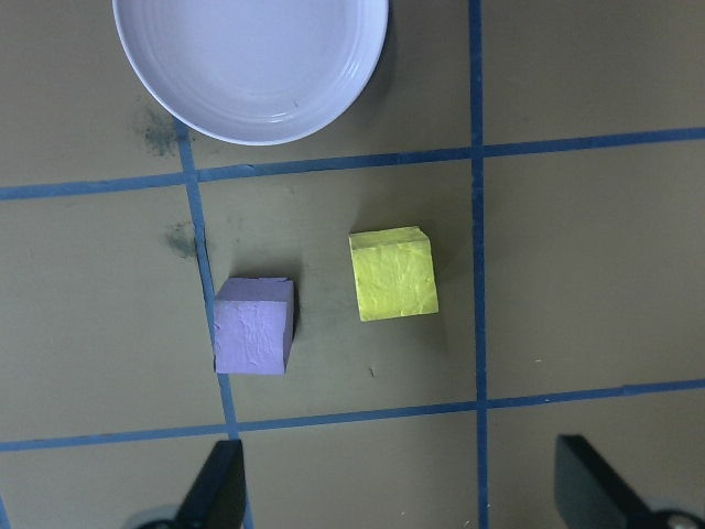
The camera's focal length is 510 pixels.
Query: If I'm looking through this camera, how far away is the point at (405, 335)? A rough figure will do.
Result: About 47 cm from the camera.
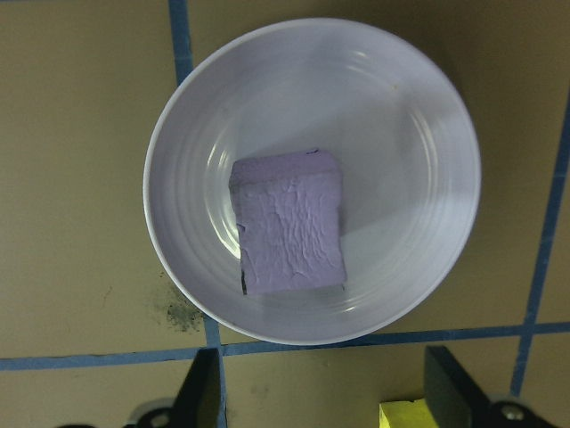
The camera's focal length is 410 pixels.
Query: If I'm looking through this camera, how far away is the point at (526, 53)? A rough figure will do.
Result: About 25 cm from the camera.
